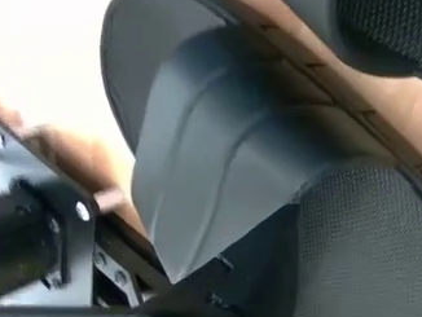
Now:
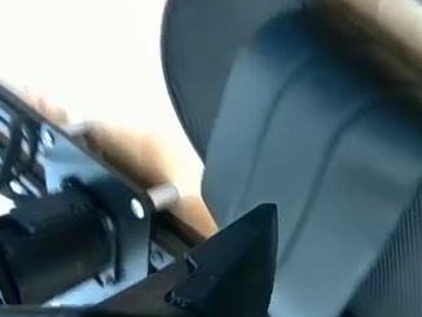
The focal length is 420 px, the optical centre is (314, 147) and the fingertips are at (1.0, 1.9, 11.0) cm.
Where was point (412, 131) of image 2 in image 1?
[300, 145]
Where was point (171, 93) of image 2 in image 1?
[111, 102]
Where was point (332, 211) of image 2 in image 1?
[234, 216]
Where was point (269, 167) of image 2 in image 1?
[181, 174]
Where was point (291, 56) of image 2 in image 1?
[204, 71]
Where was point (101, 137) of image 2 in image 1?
[54, 141]
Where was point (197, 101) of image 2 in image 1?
[134, 110]
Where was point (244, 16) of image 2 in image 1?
[175, 31]
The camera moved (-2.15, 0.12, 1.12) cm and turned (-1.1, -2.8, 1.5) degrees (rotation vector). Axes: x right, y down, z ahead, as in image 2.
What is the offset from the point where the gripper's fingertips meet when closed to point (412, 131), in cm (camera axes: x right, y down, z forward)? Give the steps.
In image 1: (300, 145)
Lens distortion: small
Corrected for the turn = (300, 145) rotated by (1.1, 2.8, -1.5) degrees = (320, 137)
Parallax in x = 320 − 412 = -92 px
Pixels from centre = 320 − 314 = 6 px
Depth = (focal length × move right − pixels from centre × move ahead) ÷ parallax = (420 × (-2.15) − 6 × 1.12) ÷ (-92) = (-903 − 6.72) ÷ (-92) = -909.72 ÷ (-92) = 9.9 cm
Right of the camera = (x − centre x) × depth ÷ focal length = (412 − 314) × 9.9 ÷ 420 = 2.3 cm
Down from the camera = (y − centre y) × depth ÷ focal length = (131 − 147) × 9.9 ÷ 420 = -0.4 cm
From the fingertips = (right, down, depth) − fingertips = (2.3, -0.4, 9.9) − (1.0, 1.9, 11.0) = (1.3, -2.3, -1.1) cm
If I closed now, would that point be between the fingertips? no
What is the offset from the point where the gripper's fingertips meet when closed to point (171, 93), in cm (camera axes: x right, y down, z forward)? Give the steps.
In image 1: (111, 102)
Lens distortion: small
Corrected for the turn = (111, 102) rotated by (1.1, 2.8, -1.5) degrees = (134, 100)
Parallax in x = 134 − 171 = -37 px
Pixels from centre = 134 − 314 = -180 px
Depth = (focal length × move right − pixels from centre × move ahead) ÷ parallax = (420 × (-2.15) − (-180) × 1.12) ÷ (-37) = (-903 − (-201.6)) ÷ (-37) = -701.4 ÷ (-37) = 19.0 cm
Right of the camera = (x − centre x) × depth ÷ focal length = (171 − 314) × 19.0 ÷ 420 = -6.5 cm
Down from the camera = (y − centre y) × depth ÷ focal length = (93 − 147) × 19.0 ÷ 420 = -2.4 cm
From the fingertips = (right, down, depth) − fingertips = (-6.5, -2.4, 19.0) − (1.0, 1.9, 11.0) = (-7.5, -4.3, 8.0) cm
If I closed now, would that point be between the fingertips? no
